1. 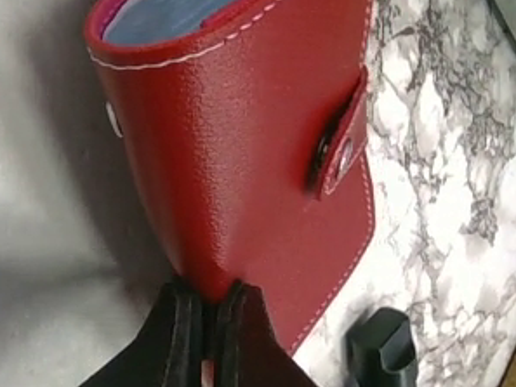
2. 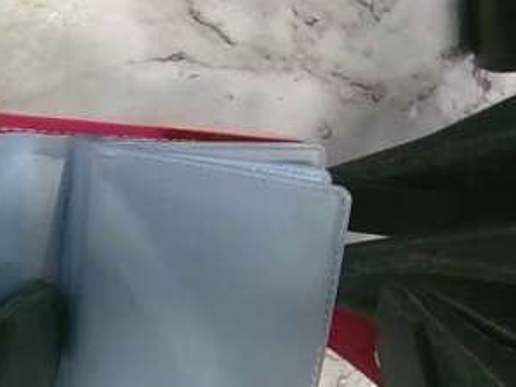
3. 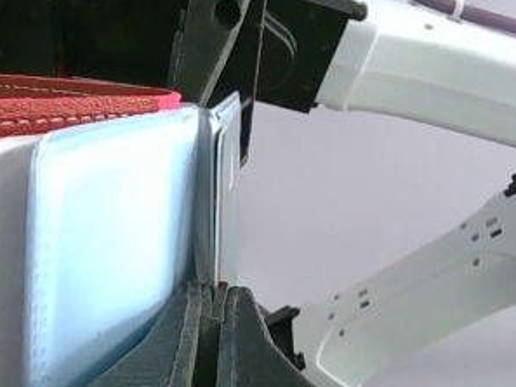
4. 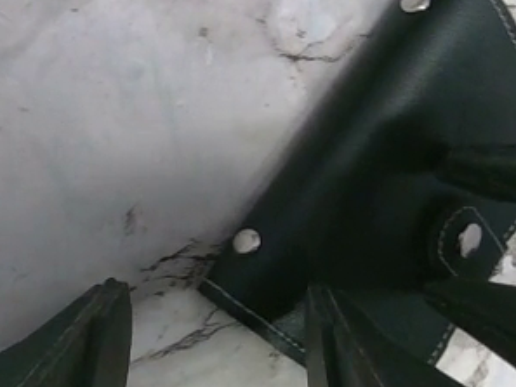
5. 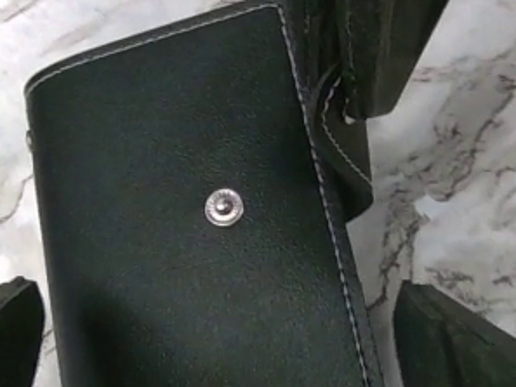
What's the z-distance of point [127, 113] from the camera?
Somewhere near 6.7 inches.
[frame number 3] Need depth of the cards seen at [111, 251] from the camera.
4.2 inches or so.
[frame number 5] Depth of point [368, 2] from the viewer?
I'd estimate 4.1 inches.
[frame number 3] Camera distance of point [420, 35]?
12.7 inches.
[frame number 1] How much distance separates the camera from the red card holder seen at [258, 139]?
The red card holder seen at [258, 139] sits about 4.9 inches away.
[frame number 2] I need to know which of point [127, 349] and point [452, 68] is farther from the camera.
I'd go with point [452, 68].
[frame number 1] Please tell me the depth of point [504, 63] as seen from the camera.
It's 12.7 inches away.
